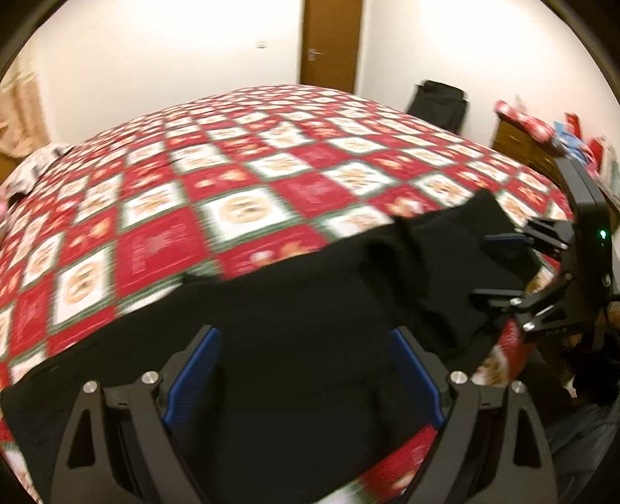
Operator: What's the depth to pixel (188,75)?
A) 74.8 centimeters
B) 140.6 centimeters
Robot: B) 140.6 centimeters
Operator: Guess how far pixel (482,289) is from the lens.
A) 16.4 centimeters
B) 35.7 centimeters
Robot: A) 16.4 centimeters
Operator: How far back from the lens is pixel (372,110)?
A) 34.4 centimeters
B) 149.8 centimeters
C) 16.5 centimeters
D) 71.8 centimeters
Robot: D) 71.8 centimeters
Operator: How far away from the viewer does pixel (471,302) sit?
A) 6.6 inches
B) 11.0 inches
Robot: A) 6.6 inches
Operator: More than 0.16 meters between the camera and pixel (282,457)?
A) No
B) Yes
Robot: A) No
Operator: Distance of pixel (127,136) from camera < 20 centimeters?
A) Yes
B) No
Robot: B) No
